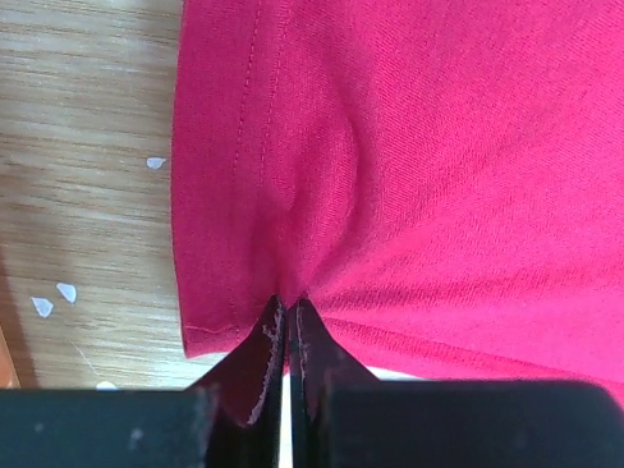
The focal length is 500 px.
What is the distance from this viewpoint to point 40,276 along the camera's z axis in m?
0.144

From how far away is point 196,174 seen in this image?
130mm

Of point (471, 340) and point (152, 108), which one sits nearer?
point (152, 108)

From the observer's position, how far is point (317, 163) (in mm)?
130

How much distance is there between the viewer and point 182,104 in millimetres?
121

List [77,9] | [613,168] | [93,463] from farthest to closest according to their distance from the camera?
[613,168] > [77,9] > [93,463]

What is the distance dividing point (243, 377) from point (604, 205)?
0.109 m

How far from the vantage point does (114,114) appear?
0.401ft

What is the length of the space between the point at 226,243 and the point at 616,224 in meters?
0.108

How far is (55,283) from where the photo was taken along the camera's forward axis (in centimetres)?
14.5

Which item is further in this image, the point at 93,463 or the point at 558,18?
the point at 558,18

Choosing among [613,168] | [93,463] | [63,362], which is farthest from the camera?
[63,362]

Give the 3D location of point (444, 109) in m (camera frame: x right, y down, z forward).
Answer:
(0.032, -0.030, 0.124)

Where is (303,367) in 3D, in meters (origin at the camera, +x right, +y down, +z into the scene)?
(-0.002, 0.025, 0.092)

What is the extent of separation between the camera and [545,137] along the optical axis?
0.420 feet

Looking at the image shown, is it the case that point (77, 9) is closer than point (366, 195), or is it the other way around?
point (77, 9)

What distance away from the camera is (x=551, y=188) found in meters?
0.135

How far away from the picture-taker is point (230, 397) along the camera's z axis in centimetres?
7.8

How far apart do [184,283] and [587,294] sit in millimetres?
119

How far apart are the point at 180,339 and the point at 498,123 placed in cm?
11.1

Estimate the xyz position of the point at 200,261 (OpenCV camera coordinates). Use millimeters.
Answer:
(-32, 8, 141)

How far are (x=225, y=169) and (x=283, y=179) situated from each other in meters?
0.015
